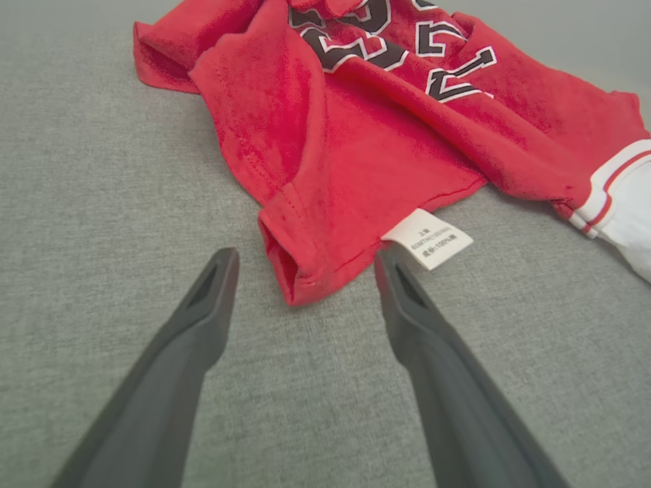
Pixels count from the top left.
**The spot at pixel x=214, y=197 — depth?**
168 mm

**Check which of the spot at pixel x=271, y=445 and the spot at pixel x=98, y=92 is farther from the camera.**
the spot at pixel x=98, y=92

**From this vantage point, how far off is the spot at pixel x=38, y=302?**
124 mm

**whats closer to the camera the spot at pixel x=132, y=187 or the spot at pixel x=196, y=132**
the spot at pixel x=132, y=187

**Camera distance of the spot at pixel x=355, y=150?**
205 mm

